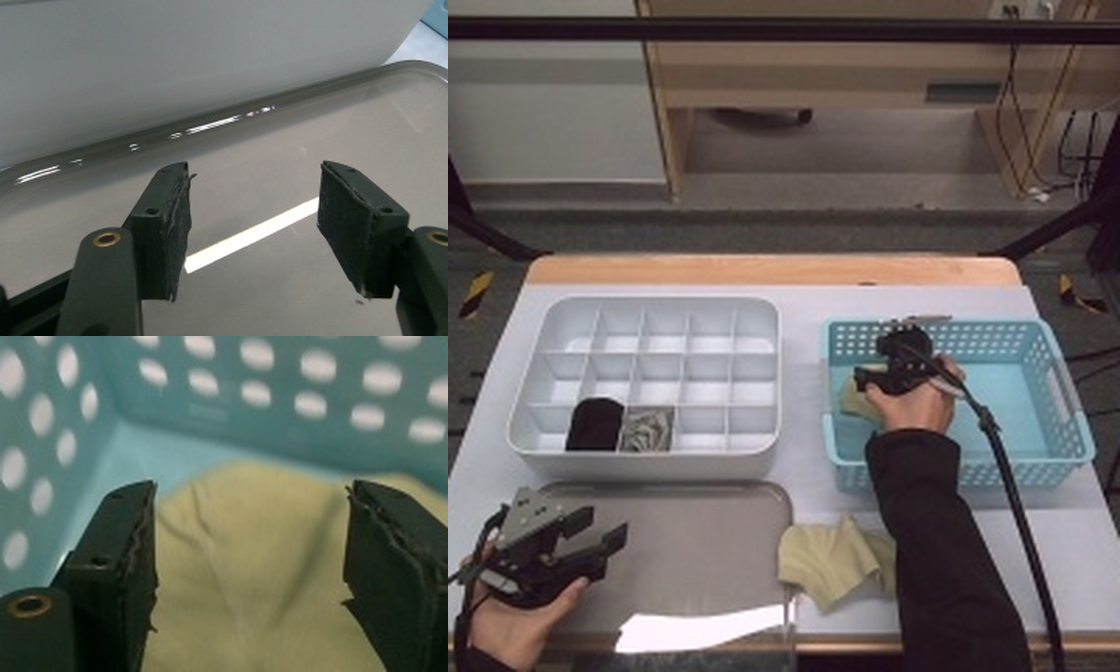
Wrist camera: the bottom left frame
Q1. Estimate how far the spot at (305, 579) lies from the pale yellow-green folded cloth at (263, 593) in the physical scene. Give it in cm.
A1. ~1.1 centimeters

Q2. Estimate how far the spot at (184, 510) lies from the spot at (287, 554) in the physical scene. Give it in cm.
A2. ~2.7 centimeters

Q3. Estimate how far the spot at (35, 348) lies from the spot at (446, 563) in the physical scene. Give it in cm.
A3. ~9.3 centimeters

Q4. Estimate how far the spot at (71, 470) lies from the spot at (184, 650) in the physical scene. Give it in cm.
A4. ~5.8 centimeters

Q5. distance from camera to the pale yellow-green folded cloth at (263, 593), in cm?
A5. It's about 11.8 centimeters away.

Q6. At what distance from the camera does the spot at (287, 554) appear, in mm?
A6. It's roughly 119 millimeters from the lens.

